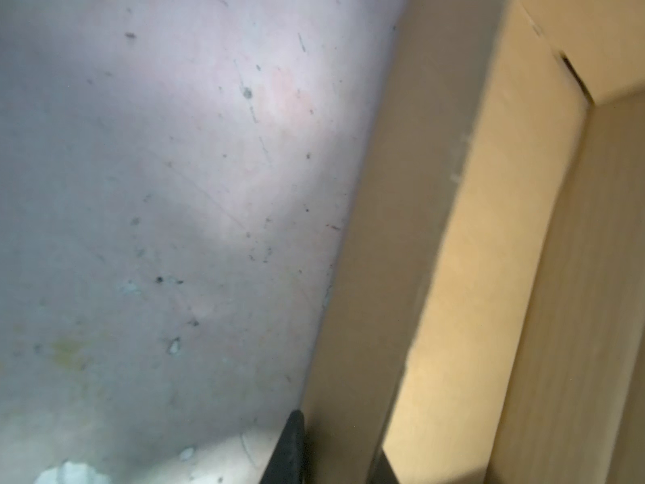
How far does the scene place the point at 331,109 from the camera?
0.109 meters

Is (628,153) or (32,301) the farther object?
(628,153)

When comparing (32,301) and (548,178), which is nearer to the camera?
(32,301)

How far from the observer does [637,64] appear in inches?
5.70

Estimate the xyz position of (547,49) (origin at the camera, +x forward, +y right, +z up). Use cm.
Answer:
(14.6, 11.5, 9.1)

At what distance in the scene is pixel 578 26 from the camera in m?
0.135

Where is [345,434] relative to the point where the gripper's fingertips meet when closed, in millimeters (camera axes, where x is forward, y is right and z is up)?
(-18, 6, 8)

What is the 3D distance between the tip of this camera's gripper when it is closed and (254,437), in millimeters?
30

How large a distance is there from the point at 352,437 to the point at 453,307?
86mm

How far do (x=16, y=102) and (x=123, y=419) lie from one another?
85 mm

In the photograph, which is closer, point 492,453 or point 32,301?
point 32,301

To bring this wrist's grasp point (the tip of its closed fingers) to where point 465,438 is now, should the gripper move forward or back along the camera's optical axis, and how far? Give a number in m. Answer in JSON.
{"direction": "forward", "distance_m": 0.056}

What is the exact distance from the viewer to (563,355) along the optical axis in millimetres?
150

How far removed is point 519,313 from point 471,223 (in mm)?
78

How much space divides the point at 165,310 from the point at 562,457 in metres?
0.209

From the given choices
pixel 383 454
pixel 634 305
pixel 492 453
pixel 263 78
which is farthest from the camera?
pixel 492 453

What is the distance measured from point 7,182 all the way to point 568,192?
252 mm

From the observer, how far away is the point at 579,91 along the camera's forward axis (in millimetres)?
166

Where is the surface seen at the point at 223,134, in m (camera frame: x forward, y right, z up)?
(0.092, -0.032, 0.032)

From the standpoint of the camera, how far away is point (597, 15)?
0.429 ft

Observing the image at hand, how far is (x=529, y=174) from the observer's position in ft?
0.503

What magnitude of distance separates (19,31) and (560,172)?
0.240 m

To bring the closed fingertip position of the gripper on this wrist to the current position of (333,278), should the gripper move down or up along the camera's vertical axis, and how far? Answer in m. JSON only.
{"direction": "up", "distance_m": 0.044}

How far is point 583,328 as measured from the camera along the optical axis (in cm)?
14.7

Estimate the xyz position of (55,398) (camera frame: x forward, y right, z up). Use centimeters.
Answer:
(7.4, -7.6, -4.1)

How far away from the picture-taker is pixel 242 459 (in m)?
0.097

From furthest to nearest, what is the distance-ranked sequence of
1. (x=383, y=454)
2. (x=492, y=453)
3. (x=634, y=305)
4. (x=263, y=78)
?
(x=492, y=453)
(x=634, y=305)
(x=263, y=78)
(x=383, y=454)
